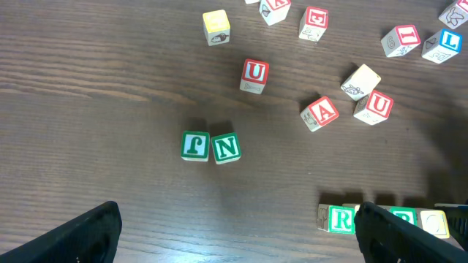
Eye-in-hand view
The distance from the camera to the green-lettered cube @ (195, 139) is 11 in.
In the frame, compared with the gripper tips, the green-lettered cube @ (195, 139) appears higher.
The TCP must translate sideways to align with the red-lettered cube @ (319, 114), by 4 in to the right.
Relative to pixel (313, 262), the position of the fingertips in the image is higher.
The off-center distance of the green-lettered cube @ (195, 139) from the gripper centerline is 2 in to the left.
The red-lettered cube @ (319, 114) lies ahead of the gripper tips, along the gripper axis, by 8 in.
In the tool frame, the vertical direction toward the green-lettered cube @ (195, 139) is down.
